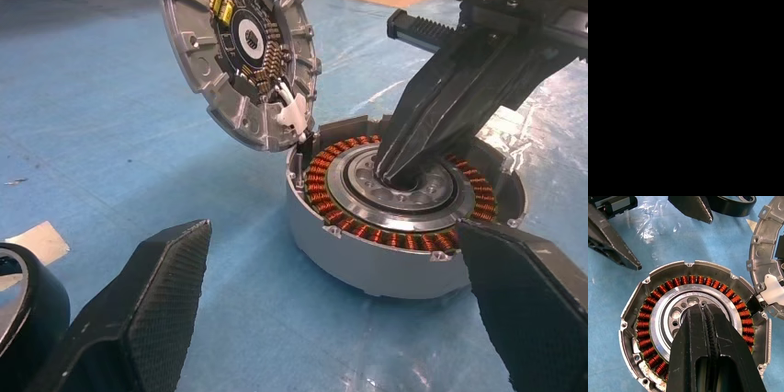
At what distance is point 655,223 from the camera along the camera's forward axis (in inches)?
7.67

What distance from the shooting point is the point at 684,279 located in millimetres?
125

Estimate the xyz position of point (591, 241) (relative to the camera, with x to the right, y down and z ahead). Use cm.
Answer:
(-5.7, -3.2, 9.5)

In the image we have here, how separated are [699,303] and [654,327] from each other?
36 millimetres

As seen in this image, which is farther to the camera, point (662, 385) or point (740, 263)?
point (740, 263)

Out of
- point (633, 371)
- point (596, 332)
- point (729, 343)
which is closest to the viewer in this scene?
point (729, 343)

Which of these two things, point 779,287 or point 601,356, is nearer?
point 779,287

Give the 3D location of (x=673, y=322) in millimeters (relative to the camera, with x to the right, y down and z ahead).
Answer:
(-8, 19, 109)

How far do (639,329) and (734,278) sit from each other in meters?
0.079

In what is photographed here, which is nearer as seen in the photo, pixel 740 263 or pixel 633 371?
pixel 633 371

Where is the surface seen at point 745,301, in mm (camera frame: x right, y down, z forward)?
(46, 6, 125)

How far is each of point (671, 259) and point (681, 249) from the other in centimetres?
1.8

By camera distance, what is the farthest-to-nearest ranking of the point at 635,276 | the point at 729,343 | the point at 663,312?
the point at 635,276
the point at 663,312
the point at 729,343

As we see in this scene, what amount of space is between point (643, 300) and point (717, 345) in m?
0.071

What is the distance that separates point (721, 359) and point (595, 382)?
10.6 cm

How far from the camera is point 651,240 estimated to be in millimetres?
182

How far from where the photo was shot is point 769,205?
10.3 centimetres

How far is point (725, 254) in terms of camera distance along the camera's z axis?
0.179 metres

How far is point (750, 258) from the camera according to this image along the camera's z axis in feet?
0.382

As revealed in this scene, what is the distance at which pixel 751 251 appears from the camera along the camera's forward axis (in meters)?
0.116

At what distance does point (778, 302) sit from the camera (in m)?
0.104

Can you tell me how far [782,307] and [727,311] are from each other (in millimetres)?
34

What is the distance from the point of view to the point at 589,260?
0.537 feet
